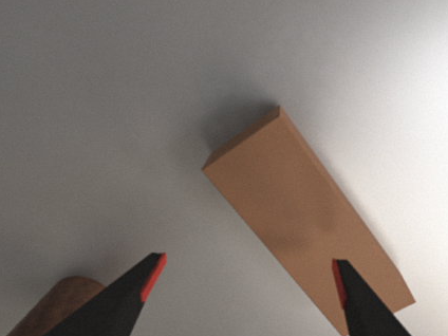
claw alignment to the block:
Right by 3 centimeters / up by 2 centimeters
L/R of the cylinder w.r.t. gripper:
Left
